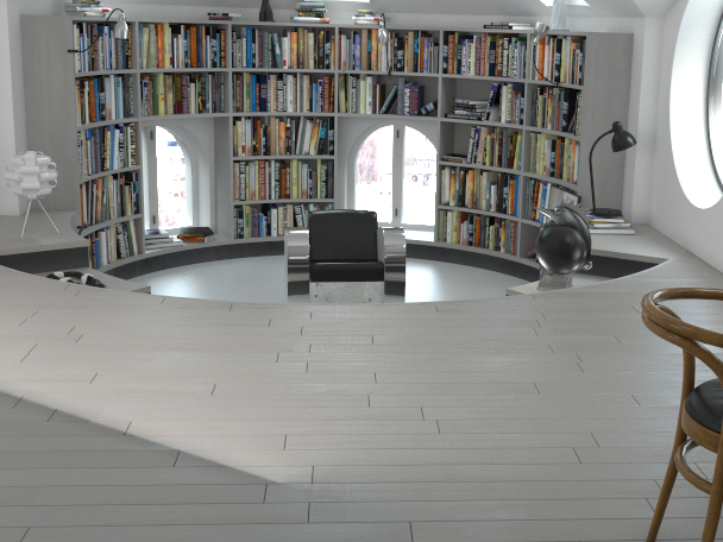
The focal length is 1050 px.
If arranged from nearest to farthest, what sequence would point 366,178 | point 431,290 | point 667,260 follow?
point 667,260, point 431,290, point 366,178

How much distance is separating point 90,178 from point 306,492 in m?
5.32

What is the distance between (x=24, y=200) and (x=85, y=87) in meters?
0.96

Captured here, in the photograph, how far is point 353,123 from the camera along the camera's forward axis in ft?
32.0

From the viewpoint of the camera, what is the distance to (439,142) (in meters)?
9.21

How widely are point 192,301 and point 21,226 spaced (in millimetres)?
2330

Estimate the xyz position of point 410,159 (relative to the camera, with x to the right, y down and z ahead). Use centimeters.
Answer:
(157, -353, 3340)

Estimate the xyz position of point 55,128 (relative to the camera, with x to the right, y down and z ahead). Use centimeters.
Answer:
(-216, -101, 763)

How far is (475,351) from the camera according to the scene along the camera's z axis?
14.9 ft

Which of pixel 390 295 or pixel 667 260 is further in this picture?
pixel 390 295

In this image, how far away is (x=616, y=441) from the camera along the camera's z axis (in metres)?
3.56

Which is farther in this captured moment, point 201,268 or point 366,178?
point 366,178

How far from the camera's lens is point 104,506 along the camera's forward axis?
3.08 metres

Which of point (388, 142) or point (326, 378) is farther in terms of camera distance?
point (388, 142)

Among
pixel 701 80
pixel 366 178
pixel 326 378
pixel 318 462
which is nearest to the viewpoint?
pixel 318 462

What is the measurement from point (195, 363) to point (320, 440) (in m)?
0.98

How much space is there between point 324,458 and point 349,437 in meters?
0.19

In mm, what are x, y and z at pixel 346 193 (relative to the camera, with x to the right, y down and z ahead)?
(-136, -735, 9972)

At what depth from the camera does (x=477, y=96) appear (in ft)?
30.4

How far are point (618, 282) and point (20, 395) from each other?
3.27 m

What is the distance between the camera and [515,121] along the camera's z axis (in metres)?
8.72

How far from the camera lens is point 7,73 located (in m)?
7.28

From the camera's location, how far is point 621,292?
5573 millimetres
